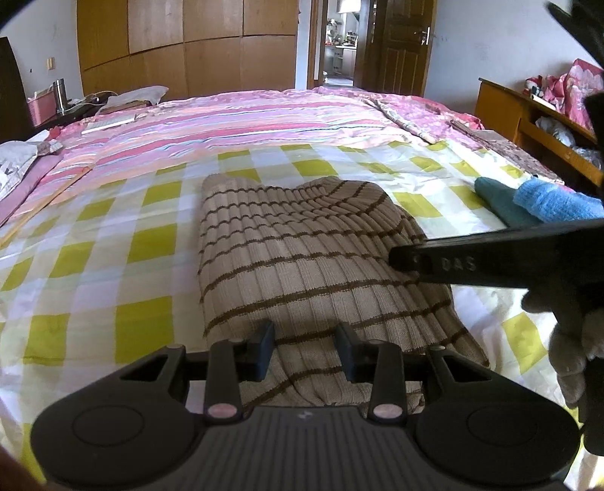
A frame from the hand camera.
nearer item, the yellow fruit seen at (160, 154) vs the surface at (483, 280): No yellow fruit in view.
can see the pink striped quilt: Yes.
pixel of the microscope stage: Not in view.
